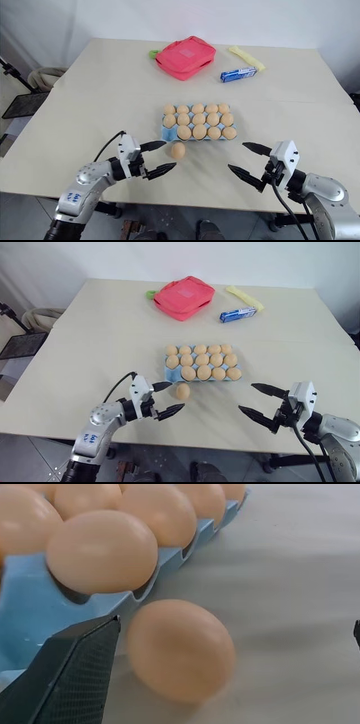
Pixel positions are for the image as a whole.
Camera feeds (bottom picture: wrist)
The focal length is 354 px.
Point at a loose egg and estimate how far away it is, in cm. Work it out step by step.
Position in the image: (180, 649)
Edge pixels: (133, 619), (227, 682)
Size in pixels = sqrt((227 - 133)^2 + (682 - 619)^2) = 113 px
Real size ≈ 4.8 cm
Distance from the camera = focal length * real size / size in pixels = 354 * 4.8 / 113 = 15.0 cm
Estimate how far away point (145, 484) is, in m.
0.202
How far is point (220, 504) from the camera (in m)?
0.236
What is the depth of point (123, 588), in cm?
16.2
